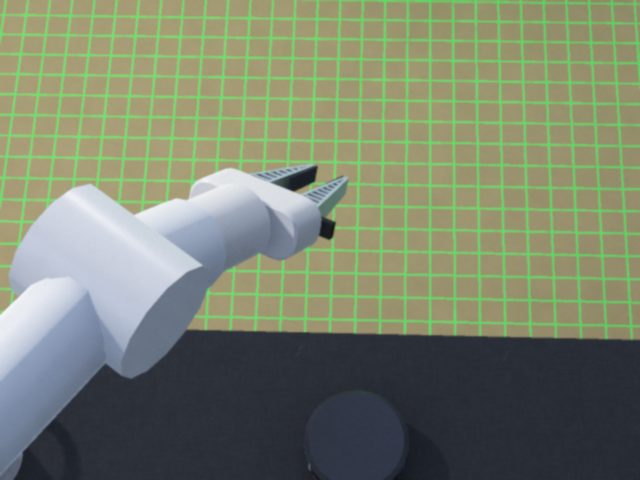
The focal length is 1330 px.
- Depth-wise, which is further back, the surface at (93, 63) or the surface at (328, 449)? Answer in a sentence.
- Of the surface at (93, 63) and the surface at (328, 449), the camera is farther from the surface at (93, 63).
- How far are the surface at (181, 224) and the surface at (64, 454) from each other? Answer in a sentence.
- The distance of the surface at (181, 224) from the surface at (64, 454) is about 0.434 m.
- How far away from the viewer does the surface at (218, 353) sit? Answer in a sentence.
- The distance from the camera to the surface at (218, 353) is 1.137 m.
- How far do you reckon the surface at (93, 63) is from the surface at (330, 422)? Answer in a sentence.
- The distance separating the surface at (93, 63) and the surface at (330, 422) is roughly 1.288 m.
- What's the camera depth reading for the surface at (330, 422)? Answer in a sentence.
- The distance from the camera to the surface at (330, 422) is 1.075 m.
